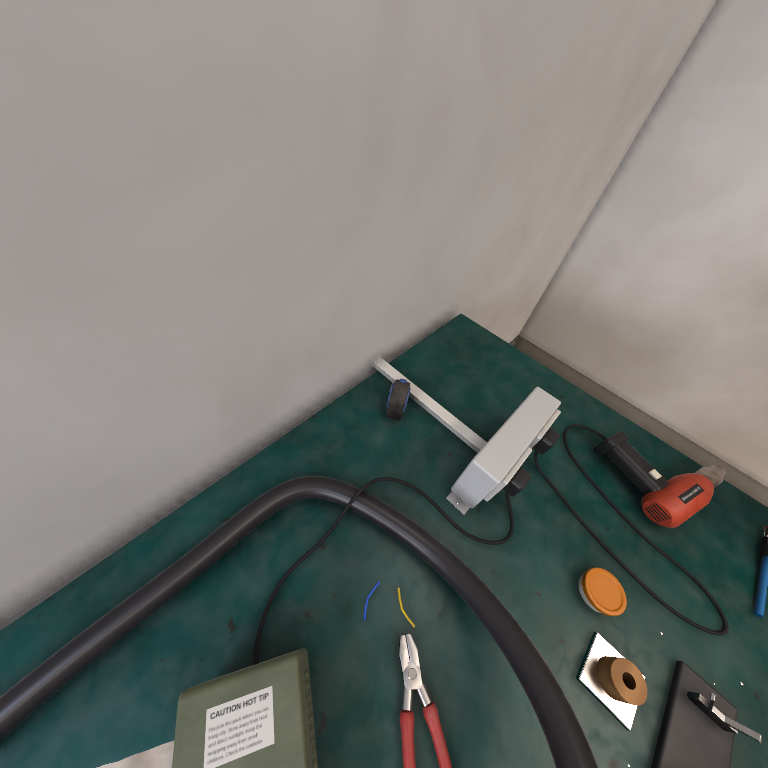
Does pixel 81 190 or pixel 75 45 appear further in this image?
pixel 81 190

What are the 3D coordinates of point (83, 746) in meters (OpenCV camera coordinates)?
(-0.330, 0.398, 0.338)

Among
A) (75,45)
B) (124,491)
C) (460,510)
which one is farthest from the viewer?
(460,510)

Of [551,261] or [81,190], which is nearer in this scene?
[81,190]

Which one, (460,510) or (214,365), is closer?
(214,365)

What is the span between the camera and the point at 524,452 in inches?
19.32

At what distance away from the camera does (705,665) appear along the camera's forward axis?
1.439 feet

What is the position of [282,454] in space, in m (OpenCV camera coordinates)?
(-0.188, 0.130, 0.570)

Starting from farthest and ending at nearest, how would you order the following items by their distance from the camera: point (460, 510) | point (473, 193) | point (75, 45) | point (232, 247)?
point (473, 193) → point (460, 510) → point (232, 247) → point (75, 45)

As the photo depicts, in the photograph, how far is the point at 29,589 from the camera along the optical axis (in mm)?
408

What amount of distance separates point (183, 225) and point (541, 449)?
0.598 m

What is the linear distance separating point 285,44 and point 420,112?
200 mm

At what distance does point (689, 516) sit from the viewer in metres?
0.528

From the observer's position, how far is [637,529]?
54.4 cm

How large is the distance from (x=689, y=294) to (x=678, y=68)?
2.535 ft

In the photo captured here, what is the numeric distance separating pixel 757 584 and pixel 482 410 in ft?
1.697

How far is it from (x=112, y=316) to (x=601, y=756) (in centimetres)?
73.4

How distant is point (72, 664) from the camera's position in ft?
1.160

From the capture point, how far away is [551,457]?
0.624m

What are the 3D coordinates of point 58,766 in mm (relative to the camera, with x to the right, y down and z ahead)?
(-347, 408, 329)

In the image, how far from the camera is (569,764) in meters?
0.281

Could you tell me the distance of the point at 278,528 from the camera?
0.492m

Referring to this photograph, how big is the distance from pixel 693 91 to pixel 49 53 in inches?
65.17
